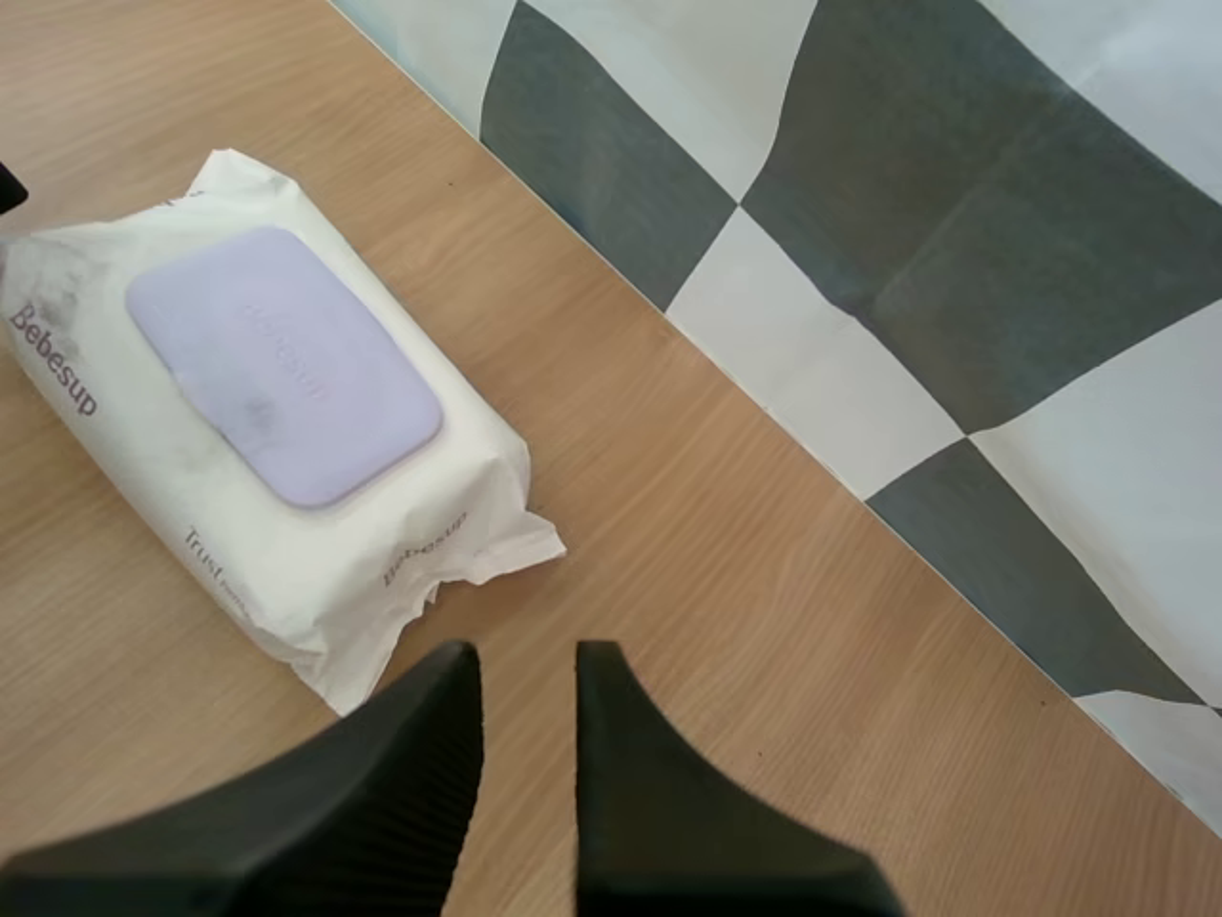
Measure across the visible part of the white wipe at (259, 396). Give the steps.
Physical size ≈ 18.6 cm
Edges: (107, 224), (433, 593)
Size in the image = √((433 - 107)² + (593 - 224)²) = 492 px
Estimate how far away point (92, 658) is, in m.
0.279
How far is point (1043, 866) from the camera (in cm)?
36.1
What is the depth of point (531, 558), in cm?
31.1
